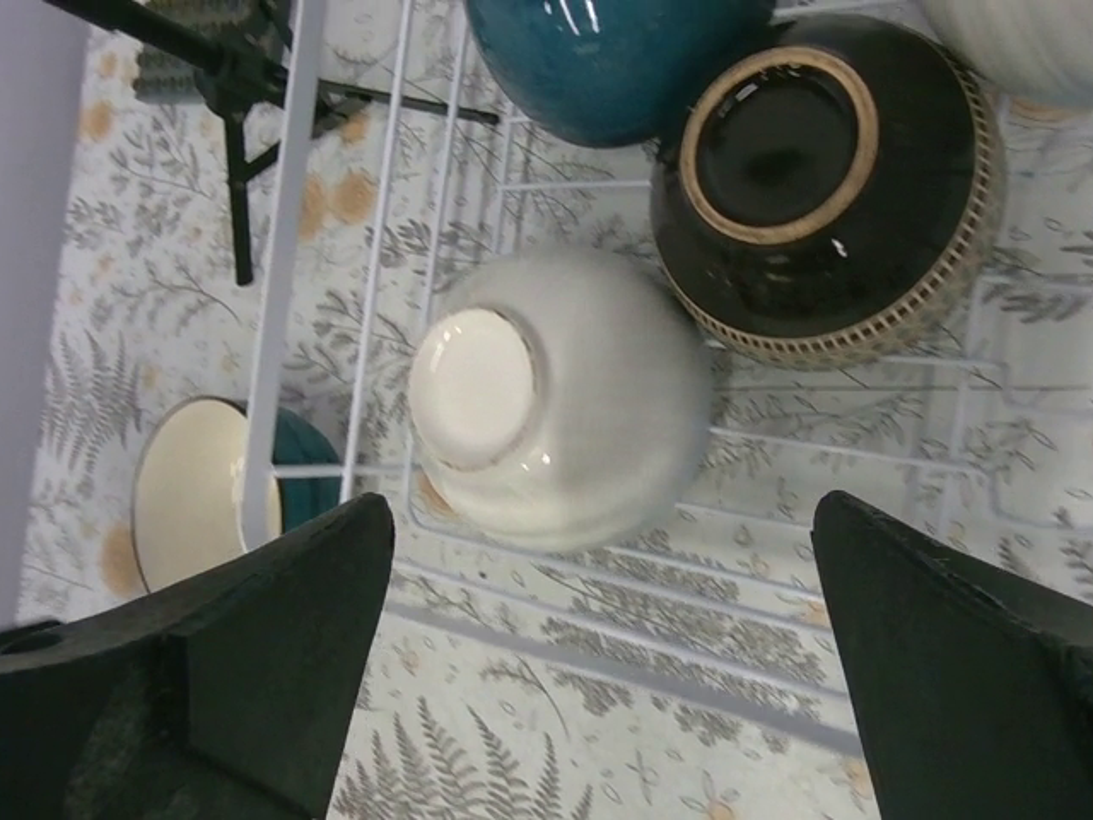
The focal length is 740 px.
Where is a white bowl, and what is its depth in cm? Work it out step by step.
Location: (561, 363)
Edges: (413, 425), (708, 375)
Span in the image = sqrt((708 - 413)^2 + (425 - 375)^2) = 299 px
True span ≈ 10.1 cm
Depth = focal length * true span / span in the image = 740 * 10.1 / 299 = 25.0 cm
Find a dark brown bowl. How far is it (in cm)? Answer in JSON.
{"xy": [827, 197], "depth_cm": 19.1}
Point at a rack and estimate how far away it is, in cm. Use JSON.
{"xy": [480, 605], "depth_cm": 34.4}
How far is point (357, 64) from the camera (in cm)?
39.3
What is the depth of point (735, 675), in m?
0.288
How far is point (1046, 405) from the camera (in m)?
0.242
